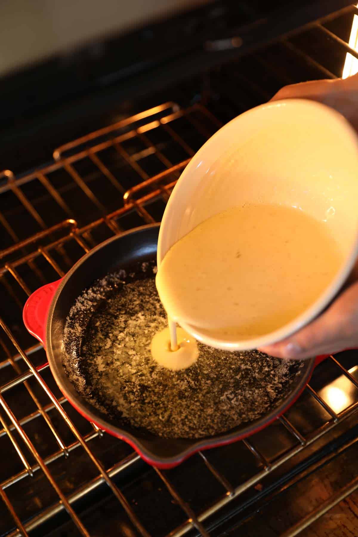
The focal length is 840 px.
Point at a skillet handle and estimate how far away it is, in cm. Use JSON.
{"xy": [39, 310], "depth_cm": 81.6}
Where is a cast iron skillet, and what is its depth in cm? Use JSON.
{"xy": [51, 335], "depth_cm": 78.4}
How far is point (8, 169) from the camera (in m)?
0.966
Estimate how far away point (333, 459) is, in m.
0.776
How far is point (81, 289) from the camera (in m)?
0.847
